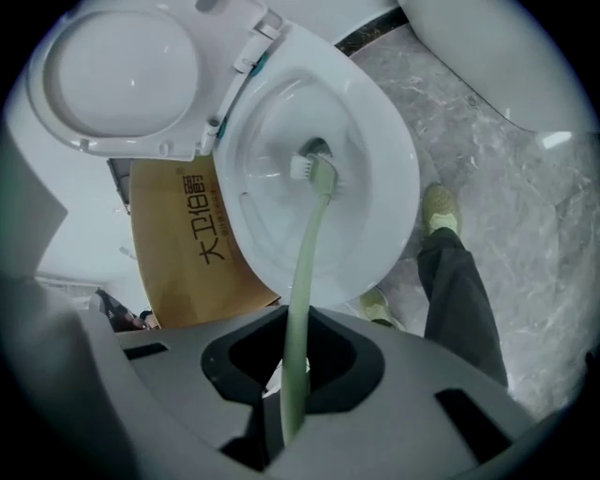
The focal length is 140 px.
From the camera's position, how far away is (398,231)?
10.9cm

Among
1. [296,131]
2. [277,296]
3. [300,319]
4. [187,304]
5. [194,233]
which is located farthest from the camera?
[277,296]

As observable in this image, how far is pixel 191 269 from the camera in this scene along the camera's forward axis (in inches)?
15.10

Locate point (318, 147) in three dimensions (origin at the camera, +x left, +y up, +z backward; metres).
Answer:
(-0.048, 0.233, -0.324)

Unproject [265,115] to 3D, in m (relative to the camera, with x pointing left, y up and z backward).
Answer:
(0.072, 0.265, -0.245)

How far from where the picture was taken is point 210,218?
1.511ft

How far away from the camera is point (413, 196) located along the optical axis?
94mm

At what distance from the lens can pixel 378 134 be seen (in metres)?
0.097

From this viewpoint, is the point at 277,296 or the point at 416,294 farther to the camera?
the point at 277,296

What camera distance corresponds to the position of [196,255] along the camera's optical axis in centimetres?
40.4

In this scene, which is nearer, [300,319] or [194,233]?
[300,319]

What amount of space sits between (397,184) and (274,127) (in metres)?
0.307

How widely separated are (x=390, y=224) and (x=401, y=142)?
0.229 feet

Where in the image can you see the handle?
(305,280)

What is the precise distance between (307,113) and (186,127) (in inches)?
10.08

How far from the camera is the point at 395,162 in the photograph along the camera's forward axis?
9.7cm

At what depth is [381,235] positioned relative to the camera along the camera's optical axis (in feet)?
0.399

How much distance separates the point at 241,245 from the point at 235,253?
0.208 m
